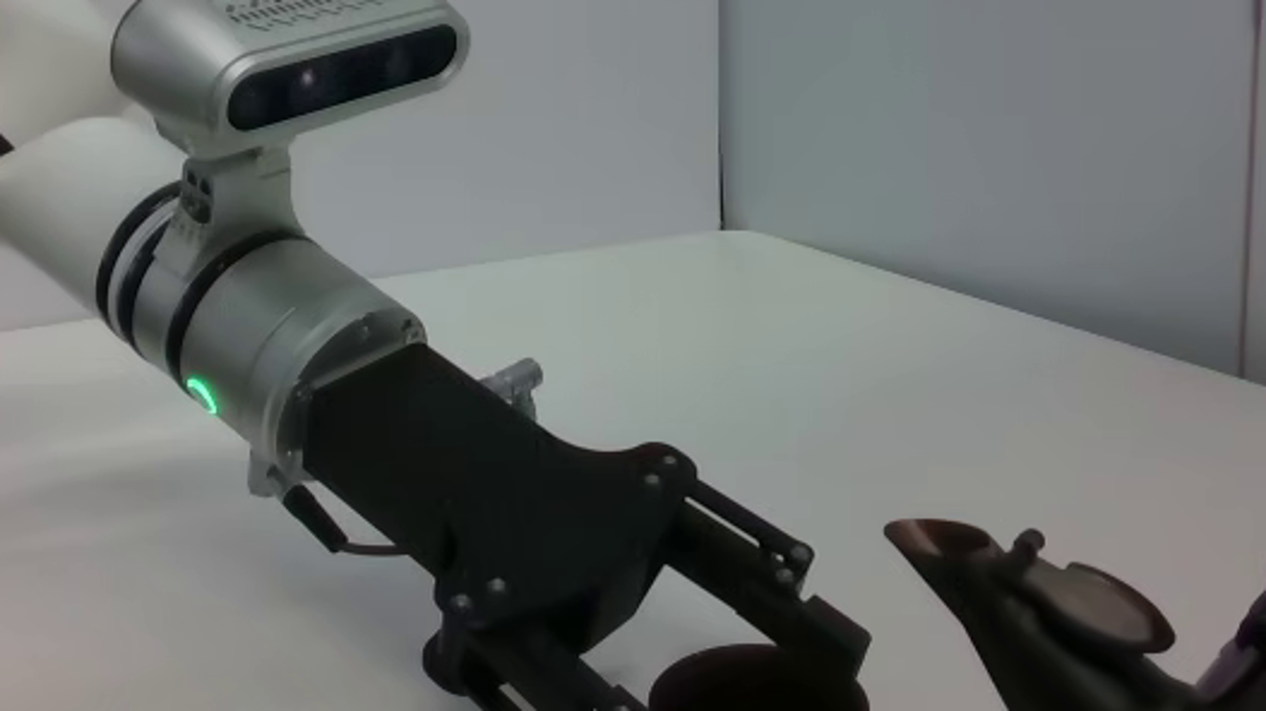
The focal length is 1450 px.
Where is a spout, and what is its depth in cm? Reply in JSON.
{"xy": [1063, 637], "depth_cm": 26.1}
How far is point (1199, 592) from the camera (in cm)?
45.5
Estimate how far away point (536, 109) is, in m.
0.927
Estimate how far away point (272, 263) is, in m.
0.401
